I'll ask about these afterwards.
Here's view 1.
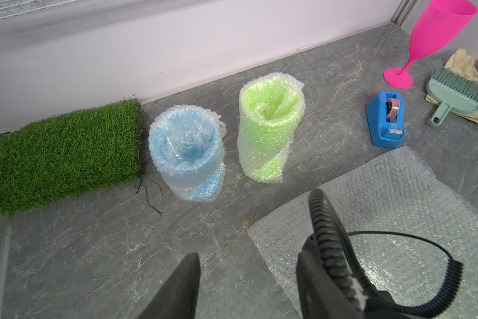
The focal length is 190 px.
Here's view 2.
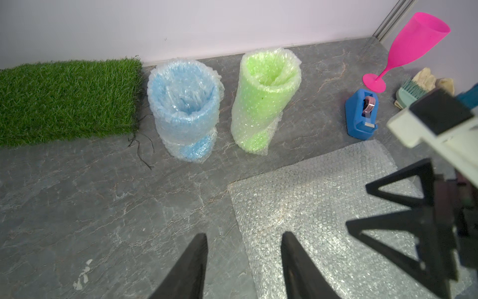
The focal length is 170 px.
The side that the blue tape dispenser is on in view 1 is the right.
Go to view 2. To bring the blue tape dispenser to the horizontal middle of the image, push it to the left.
